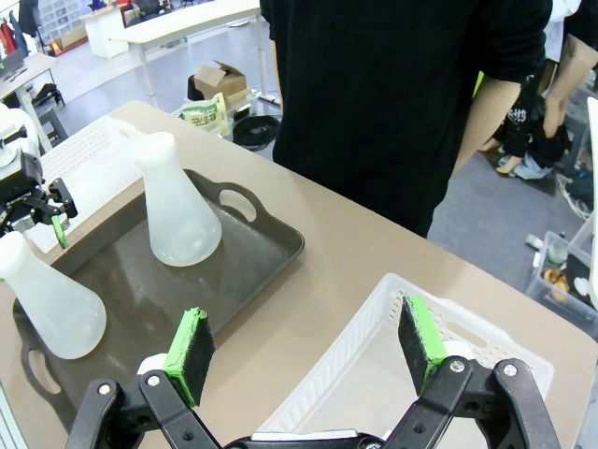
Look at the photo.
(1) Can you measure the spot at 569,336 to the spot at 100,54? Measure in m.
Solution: 5.976 m
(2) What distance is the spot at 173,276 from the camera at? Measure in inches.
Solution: 17.3 in
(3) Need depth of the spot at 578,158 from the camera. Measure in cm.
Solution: 176.0 cm
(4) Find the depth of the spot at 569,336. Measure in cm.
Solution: 34.4 cm
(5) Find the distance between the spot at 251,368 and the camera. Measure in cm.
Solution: 35.9 cm
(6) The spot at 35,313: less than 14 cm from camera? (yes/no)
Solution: no
